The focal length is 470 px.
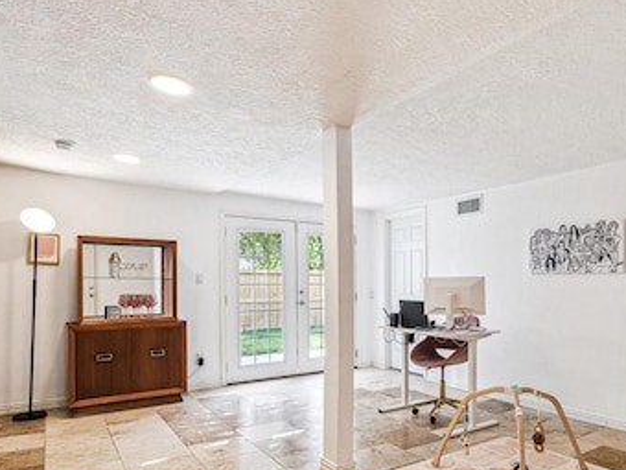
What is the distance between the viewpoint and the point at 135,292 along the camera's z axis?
5.73 m

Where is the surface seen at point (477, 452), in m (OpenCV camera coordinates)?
(1.26, 1.66, 3.26)

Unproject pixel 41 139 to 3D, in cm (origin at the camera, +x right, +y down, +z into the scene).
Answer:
(-202, -69, 426)

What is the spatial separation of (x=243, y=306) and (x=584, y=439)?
4.34 m

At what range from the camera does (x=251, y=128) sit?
358 centimetres

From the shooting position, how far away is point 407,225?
670cm

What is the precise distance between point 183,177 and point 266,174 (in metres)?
0.90

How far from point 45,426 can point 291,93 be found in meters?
3.75

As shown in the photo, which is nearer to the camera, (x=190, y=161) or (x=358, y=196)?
(x=190, y=161)

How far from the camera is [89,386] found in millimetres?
4969

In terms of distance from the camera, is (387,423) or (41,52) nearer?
(41,52)

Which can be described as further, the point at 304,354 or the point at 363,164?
the point at 304,354

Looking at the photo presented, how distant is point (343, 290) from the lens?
3110 mm

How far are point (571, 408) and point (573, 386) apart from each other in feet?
0.71

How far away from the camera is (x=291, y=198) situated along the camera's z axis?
645cm

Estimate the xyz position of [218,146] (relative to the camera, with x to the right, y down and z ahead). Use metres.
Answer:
(-0.69, -0.67, 4.10)

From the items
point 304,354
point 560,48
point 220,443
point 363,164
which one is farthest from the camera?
point 304,354

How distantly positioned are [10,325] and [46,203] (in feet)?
4.12

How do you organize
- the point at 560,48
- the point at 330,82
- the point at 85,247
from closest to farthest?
the point at 560,48 → the point at 330,82 → the point at 85,247

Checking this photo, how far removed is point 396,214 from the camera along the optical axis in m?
6.91

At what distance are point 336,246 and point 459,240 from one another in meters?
2.92

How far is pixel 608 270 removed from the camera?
382 centimetres

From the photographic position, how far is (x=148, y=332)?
5274 mm
